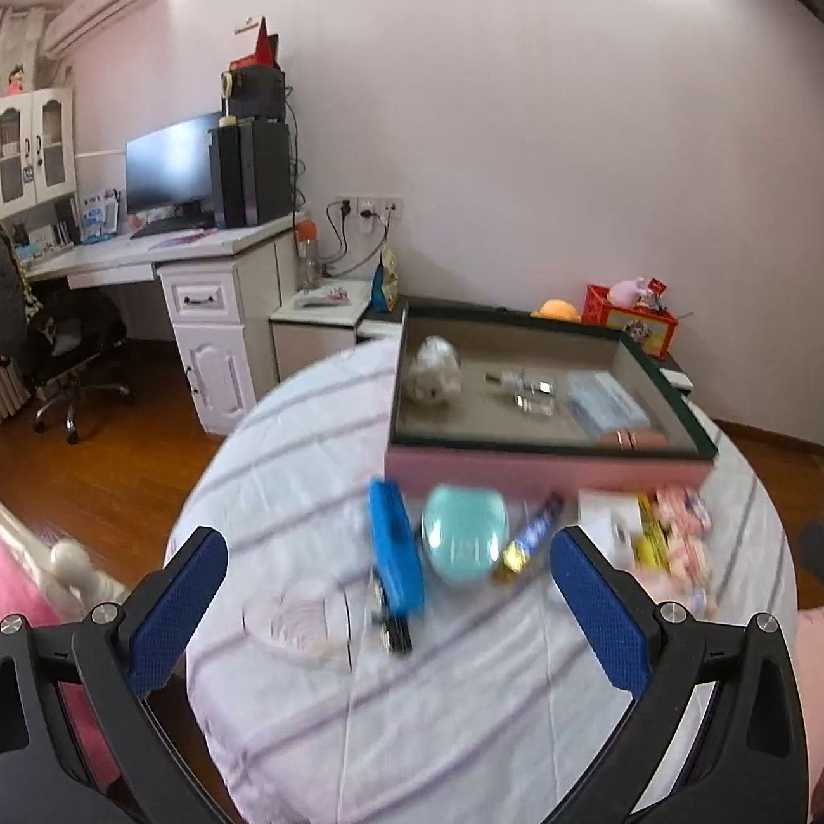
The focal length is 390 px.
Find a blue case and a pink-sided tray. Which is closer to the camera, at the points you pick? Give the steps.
Blue case: at (394, 556), depth ≈ 21.2 cm
Pink-sided tray: at (546, 471), depth ≈ 25.9 cm
Comparison: 21.2 < 25.9
Answer: blue case
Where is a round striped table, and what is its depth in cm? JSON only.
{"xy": [458, 708], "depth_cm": 15.9}
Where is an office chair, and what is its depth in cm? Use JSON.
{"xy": [59, 330], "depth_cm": 117.9}
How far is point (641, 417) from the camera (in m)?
0.31
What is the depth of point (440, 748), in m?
0.14
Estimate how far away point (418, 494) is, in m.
0.28
